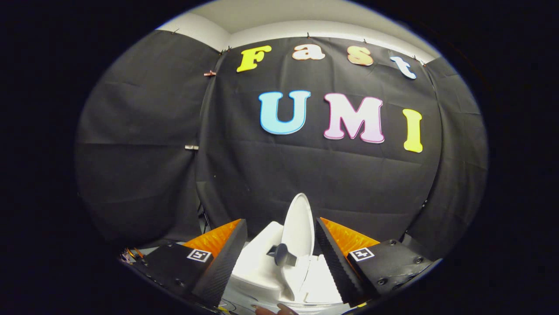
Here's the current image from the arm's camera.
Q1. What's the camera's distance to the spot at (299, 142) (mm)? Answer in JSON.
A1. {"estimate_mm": 779}

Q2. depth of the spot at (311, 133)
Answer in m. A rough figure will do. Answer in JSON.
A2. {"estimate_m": 0.76}

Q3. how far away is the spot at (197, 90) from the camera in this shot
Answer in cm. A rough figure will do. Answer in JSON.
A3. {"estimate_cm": 85}

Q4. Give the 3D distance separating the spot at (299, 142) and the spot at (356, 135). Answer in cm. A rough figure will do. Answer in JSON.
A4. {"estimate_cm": 32}

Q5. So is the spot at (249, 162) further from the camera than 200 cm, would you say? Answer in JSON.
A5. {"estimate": false}

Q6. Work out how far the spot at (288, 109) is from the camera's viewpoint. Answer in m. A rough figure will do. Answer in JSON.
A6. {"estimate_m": 0.79}

